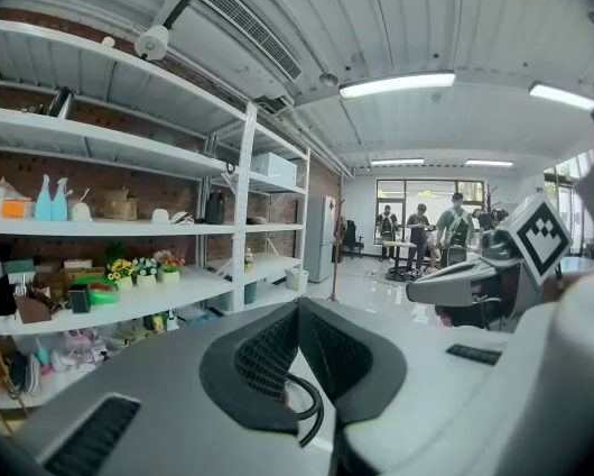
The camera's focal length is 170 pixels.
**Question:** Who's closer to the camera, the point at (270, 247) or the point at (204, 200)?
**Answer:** point at (204, 200)

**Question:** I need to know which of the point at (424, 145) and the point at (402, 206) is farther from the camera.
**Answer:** point at (402, 206)

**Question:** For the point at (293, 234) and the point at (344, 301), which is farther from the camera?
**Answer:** point at (293, 234)

